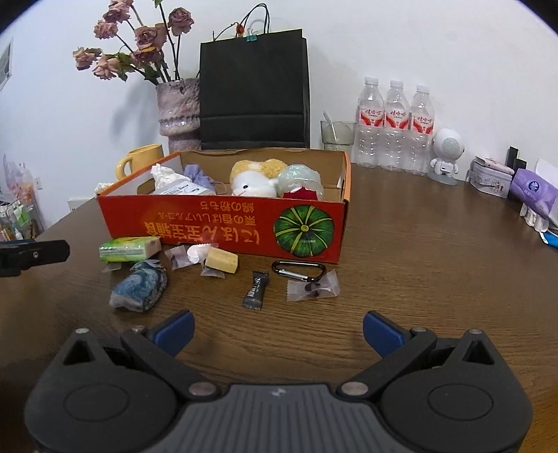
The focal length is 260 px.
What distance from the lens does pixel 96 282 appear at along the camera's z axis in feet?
0.825

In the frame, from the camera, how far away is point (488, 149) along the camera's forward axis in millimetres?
495

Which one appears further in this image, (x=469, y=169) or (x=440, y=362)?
(x=469, y=169)

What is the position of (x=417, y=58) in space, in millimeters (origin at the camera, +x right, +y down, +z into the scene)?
(337, -471, 435)

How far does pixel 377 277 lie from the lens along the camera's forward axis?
25.4 centimetres

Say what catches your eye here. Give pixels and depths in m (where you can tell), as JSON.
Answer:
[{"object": "clear pouch", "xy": [312, 289]}, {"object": "carabiner", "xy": [296, 272], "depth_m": 0.259}, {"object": "black sachet", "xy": [256, 289], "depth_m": 0.232}, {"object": "blue wrapper", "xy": [141, 289], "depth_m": 0.217}, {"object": "yellow block", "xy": [221, 261], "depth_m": 0.254}]

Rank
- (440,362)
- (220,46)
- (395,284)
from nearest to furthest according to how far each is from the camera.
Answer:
1. (440,362)
2. (395,284)
3. (220,46)

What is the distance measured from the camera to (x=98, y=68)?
38.7 cm

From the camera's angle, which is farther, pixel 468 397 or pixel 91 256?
pixel 91 256

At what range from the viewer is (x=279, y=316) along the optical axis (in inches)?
8.48

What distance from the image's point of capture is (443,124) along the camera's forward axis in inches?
20.05

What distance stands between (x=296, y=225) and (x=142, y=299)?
6.41 inches

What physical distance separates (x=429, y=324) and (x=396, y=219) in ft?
0.669

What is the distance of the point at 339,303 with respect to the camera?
8.90 inches

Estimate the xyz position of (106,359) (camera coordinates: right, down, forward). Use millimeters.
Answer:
(-53, 33, 61)

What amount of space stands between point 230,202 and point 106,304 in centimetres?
17.0

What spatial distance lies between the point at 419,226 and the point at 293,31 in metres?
0.461

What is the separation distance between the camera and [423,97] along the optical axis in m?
0.465
